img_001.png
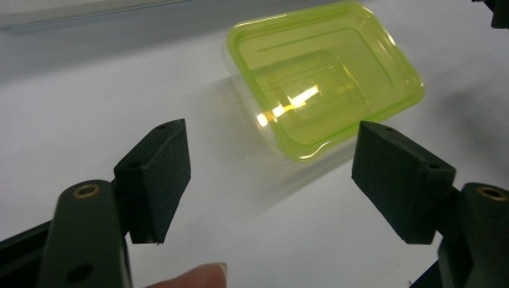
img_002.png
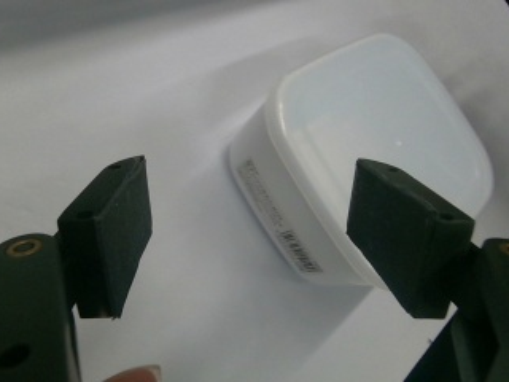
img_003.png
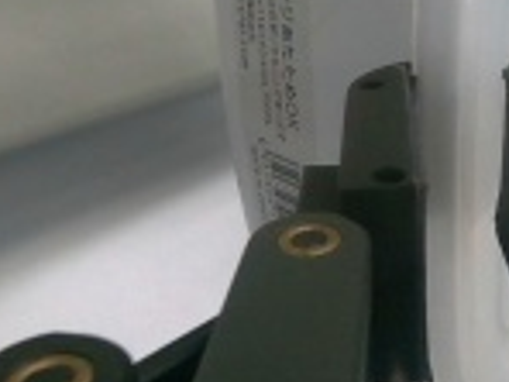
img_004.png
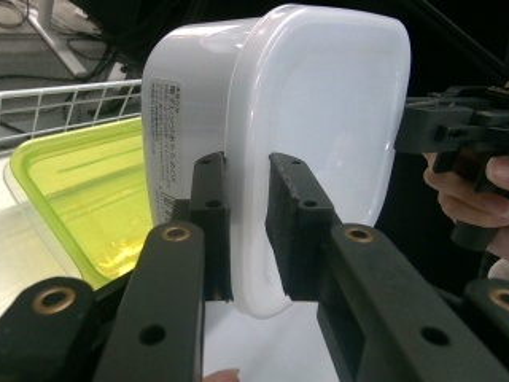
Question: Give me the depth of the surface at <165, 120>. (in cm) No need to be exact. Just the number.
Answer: 13

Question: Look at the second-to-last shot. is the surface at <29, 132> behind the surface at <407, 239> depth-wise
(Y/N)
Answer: Y

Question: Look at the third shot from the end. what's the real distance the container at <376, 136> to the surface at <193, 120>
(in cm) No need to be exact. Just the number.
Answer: 10

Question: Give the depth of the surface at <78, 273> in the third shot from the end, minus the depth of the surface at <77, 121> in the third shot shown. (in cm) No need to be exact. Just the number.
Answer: -27

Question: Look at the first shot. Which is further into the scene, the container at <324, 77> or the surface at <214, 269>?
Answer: container at <324, 77>

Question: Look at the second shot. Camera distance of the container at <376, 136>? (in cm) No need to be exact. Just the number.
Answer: 17

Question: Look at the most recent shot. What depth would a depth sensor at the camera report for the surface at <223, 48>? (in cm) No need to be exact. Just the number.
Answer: 11

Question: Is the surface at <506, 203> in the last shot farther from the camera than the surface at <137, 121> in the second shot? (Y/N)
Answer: Y

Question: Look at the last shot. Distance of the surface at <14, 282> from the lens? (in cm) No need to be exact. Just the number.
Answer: 18

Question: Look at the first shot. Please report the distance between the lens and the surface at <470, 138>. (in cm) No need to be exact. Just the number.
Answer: 29

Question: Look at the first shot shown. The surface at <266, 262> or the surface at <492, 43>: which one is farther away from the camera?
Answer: surface at <492, 43>

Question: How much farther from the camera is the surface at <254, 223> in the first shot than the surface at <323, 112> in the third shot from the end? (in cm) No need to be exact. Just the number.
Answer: 3

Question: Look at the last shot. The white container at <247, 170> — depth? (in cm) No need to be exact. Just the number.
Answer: 10

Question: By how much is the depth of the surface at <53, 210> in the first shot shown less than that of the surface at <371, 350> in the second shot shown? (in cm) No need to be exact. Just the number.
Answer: 5

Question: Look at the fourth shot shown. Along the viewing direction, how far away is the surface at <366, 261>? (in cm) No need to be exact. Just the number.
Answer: 6

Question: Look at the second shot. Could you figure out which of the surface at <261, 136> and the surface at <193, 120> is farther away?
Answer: surface at <193, 120>

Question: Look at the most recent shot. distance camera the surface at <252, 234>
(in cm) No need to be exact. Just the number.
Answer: 11

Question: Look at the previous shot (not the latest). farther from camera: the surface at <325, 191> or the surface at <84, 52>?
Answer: surface at <84, 52>

